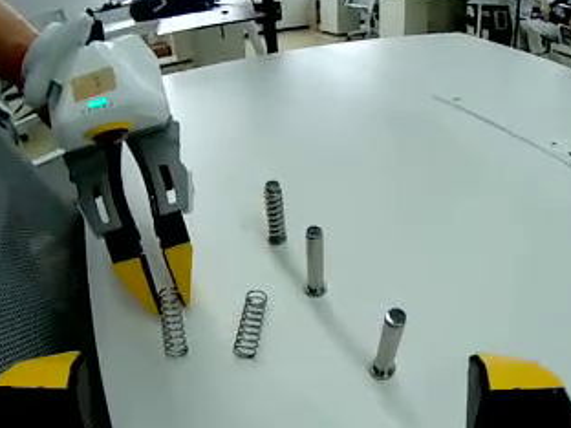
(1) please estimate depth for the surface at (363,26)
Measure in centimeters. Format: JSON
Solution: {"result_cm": 434}
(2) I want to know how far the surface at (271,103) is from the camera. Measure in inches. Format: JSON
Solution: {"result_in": 25}
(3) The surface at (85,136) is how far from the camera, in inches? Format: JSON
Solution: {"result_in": 8}
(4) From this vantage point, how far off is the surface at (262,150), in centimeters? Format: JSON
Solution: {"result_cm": 49}
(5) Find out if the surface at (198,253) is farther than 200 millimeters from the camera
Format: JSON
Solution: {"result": true}
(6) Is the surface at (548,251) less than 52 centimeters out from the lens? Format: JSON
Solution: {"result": true}
